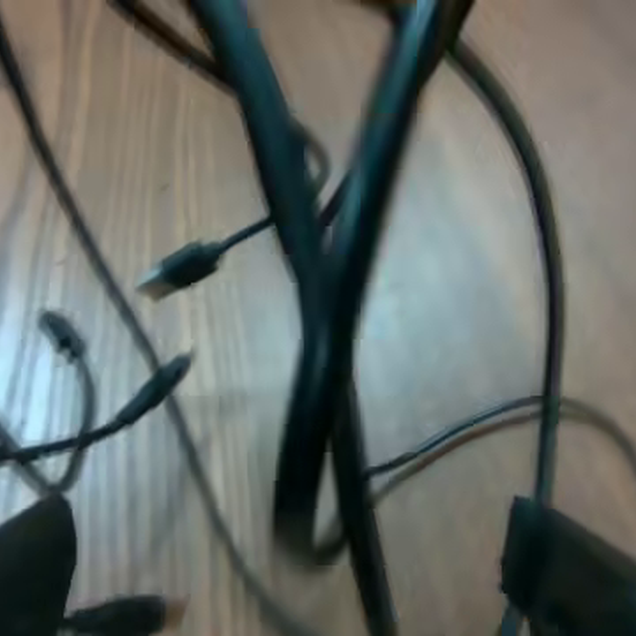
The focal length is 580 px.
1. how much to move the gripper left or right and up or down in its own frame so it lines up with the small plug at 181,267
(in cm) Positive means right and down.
-6.0, 2.5
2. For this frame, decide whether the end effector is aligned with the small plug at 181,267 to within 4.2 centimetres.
No
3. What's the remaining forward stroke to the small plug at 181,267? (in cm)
19.8
